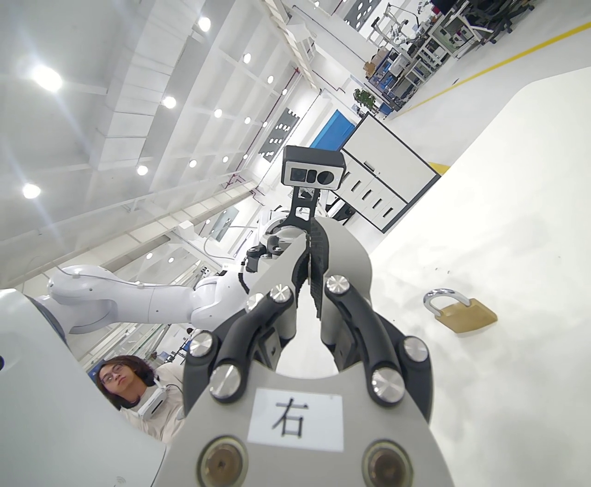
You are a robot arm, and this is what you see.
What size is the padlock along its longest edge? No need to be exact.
approximately 62 mm
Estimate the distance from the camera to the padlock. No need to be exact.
approximately 203 mm
